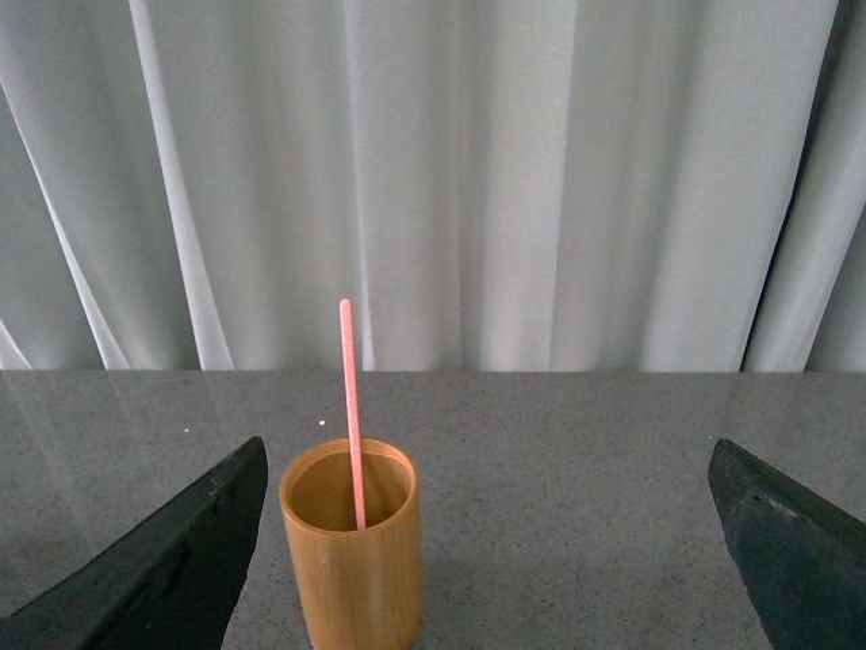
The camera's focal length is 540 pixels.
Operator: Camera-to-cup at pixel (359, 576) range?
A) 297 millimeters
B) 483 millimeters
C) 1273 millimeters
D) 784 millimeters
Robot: A)
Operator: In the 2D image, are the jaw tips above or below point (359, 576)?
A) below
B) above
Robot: B)
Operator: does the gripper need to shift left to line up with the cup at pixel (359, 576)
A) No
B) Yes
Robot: B)
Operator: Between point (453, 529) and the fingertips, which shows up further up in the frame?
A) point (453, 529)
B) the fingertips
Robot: B)
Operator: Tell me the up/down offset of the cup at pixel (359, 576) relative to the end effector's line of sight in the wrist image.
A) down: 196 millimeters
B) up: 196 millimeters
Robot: A)
